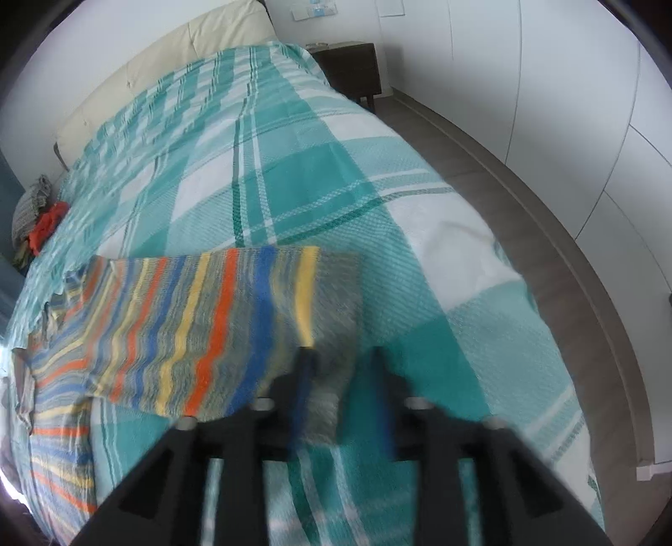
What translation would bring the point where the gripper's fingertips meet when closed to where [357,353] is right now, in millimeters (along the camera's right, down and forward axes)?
(7, -6, -11)

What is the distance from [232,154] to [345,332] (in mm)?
231

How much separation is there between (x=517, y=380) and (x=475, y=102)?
3.544ft

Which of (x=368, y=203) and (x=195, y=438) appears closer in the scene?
(x=195, y=438)

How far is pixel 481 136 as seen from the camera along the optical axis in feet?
2.638

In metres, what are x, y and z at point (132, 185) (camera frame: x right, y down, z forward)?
(-0.363, -0.179, 0.318)

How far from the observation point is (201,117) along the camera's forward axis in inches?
18.20

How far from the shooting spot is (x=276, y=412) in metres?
0.074

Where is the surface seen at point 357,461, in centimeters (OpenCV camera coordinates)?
(0.8, 7.5, 9.3)

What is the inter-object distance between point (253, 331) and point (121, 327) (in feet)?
0.466

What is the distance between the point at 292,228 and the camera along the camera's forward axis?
0.518 ft

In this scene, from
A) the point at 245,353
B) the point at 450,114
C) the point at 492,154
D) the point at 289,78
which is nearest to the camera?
the point at 245,353

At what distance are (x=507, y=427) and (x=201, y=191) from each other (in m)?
0.278

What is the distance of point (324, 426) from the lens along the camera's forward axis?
10.4cm

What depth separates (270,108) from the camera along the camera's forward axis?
0.959 feet

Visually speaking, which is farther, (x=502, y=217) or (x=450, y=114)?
(x=450, y=114)

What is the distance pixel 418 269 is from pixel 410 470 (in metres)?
0.097

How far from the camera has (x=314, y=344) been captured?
0.390 ft

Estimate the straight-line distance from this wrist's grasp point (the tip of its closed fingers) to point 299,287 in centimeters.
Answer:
4.3

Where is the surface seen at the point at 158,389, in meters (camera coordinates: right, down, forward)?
(-0.117, 0.065, 0.127)

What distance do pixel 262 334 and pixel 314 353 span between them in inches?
1.31

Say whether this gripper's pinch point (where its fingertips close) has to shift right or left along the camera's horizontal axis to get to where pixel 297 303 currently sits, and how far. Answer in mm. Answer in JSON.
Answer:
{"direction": "left", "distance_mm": 22}

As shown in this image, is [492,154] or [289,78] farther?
[492,154]

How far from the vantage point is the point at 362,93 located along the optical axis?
109.2 cm

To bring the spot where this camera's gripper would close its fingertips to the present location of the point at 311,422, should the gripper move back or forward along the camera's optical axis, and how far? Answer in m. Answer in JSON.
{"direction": "back", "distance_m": 0.024}

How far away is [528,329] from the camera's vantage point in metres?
0.109

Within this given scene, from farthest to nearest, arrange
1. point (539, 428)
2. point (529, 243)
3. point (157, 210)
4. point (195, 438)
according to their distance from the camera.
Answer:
point (529, 243), point (157, 210), point (539, 428), point (195, 438)
